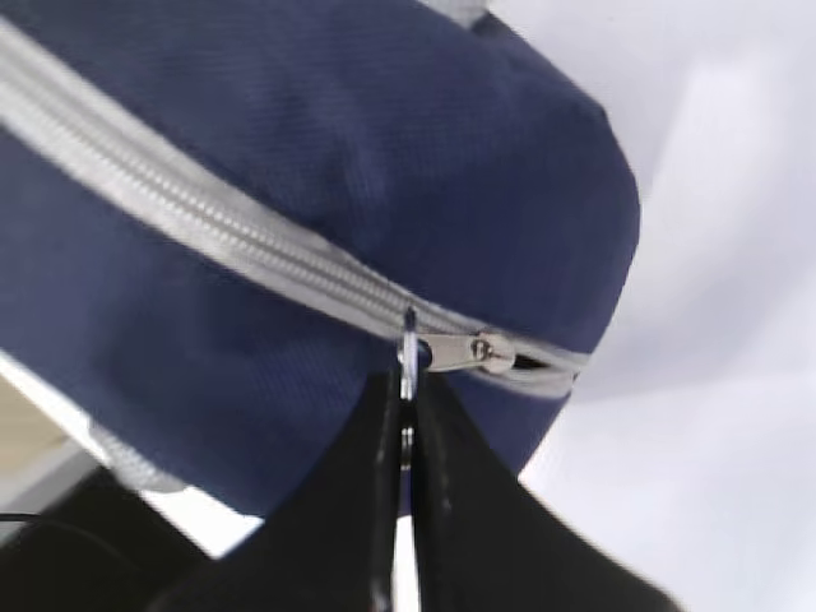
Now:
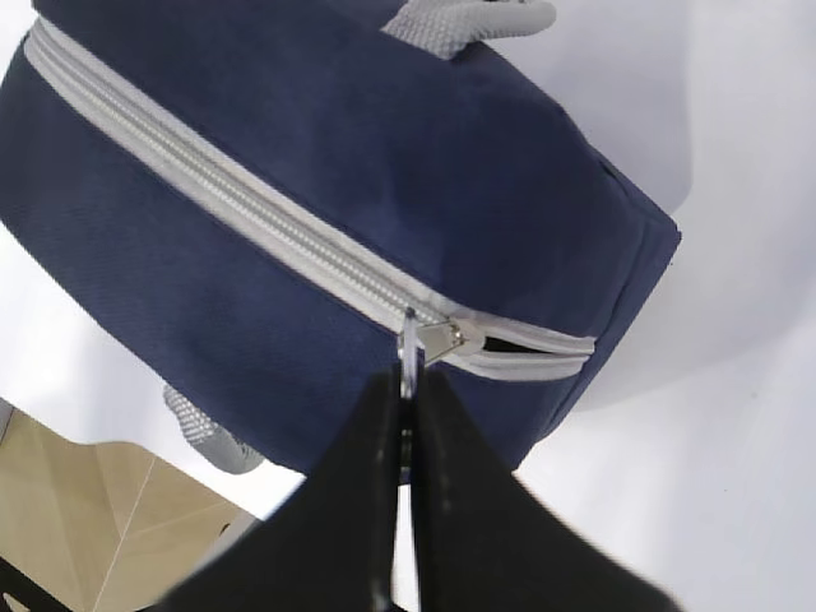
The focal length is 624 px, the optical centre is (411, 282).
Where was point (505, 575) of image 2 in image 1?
on the gripper
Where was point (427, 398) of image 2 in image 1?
on the gripper
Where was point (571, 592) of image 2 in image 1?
on the gripper
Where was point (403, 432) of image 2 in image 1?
on the gripper
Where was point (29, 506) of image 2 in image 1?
out of view
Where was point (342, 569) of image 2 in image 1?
on the gripper
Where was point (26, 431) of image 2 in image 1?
out of view
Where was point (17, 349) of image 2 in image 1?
out of view
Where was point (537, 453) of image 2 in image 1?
hidden
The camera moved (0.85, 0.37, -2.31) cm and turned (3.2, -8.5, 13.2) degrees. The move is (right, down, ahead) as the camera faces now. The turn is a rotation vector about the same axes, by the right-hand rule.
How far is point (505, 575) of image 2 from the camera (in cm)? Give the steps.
In image 1: it moves with the camera, so can't triangulate
Estimated depth ≈ 6.0 cm
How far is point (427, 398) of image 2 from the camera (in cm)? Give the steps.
In image 1: it moves with the camera, so can't triangulate
Estimated depth ≈ 10.4 cm
